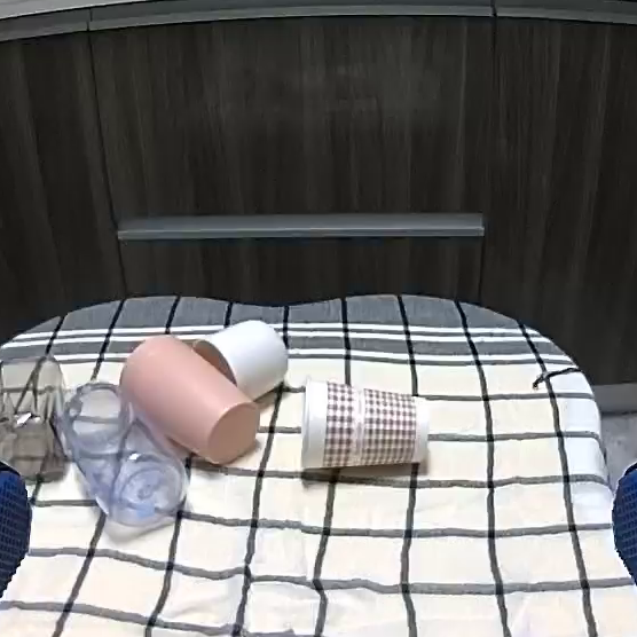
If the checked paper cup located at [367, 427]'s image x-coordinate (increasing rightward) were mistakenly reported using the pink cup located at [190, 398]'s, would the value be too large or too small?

Too small

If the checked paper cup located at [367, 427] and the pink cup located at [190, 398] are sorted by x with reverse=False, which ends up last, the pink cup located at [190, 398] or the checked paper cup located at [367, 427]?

The checked paper cup

